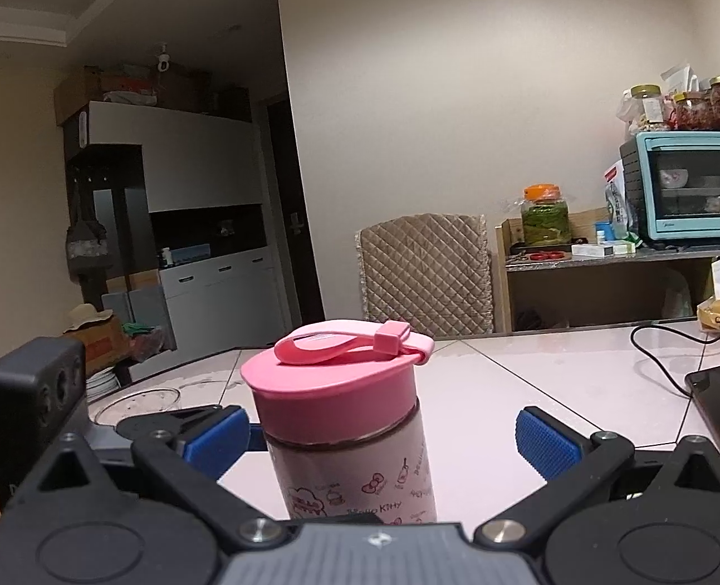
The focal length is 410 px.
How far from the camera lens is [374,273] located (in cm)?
134.6

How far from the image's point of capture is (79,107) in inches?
69.42

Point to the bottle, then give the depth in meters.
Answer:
(358, 466), 0.172 meters

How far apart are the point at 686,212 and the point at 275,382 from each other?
3.764 ft

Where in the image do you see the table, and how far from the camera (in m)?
(547, 377), 0.441 m

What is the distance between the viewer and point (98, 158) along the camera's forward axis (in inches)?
80.16

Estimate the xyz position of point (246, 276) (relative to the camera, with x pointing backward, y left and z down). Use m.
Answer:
(-2.952, 0.823, -0.117)

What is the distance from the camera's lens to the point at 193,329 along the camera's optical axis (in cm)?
244.0

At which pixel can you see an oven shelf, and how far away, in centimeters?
(698, 192), 81.5 centimeters

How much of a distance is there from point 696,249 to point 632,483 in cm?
107.8

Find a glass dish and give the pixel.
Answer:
(135,405)

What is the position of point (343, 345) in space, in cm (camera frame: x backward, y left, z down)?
(-19.5, 0.8, 2.5)

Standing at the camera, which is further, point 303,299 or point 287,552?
point 303,299

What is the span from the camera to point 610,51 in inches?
39.86

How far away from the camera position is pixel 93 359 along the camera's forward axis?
1834mm

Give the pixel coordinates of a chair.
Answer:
[425,271]

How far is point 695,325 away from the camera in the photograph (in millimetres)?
467

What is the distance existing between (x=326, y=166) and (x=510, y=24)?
862 mm

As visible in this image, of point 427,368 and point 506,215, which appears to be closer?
point 427,368

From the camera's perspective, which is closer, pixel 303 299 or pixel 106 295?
pixel 106 295

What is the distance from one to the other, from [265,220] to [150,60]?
1.570 meters

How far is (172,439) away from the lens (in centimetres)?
9.6
